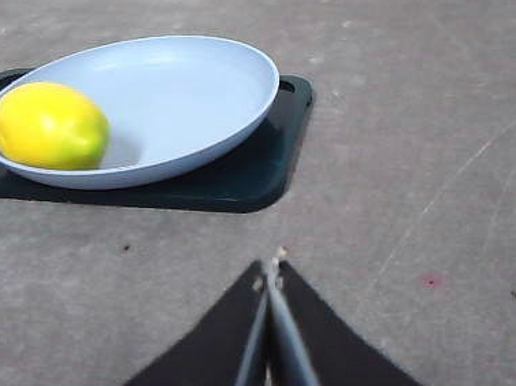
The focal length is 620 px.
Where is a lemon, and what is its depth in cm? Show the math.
Position in the image: (47, 125)
Opposite edges: (44, 167), (56, 83)
Apparent size = √((56 - 44)² + (167 - 83)²) = 85 px
Physical size ≈ 5.2 cm
Distance from the camera = focal length × physical size / apparent size = 620 × 5.2 / 85 = 37.9 cm
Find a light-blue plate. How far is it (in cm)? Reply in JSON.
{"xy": [181, 97], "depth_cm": 44.9}
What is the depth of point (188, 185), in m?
0.366
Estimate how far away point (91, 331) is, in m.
0.283
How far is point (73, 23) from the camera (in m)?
0.632
